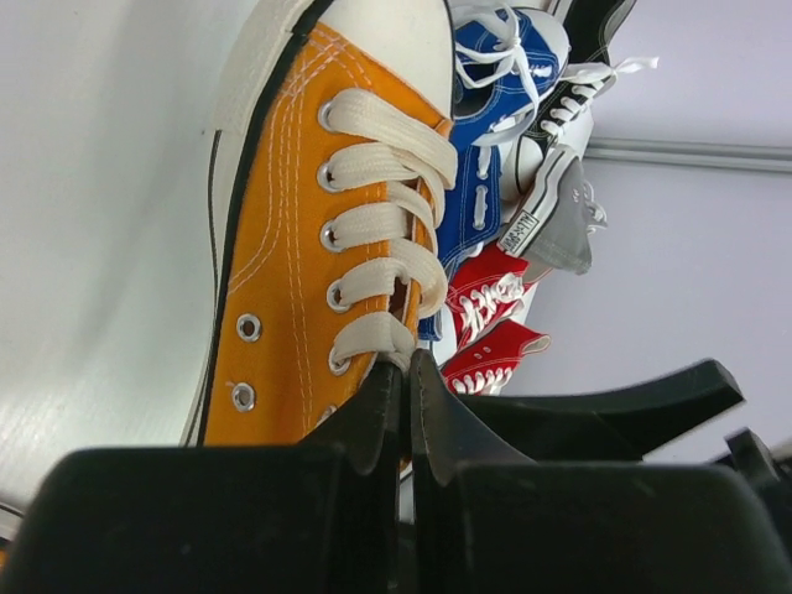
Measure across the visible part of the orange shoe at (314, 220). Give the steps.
Real size: about 6.7 cm
Endpoints: (215, 212), (433, 231)
Apparent size = sqrt((433 - 215)^2 + (231 - 212)^2) = 219 px
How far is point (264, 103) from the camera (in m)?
0.137
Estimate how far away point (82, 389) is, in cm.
23.8
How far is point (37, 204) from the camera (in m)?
0.205
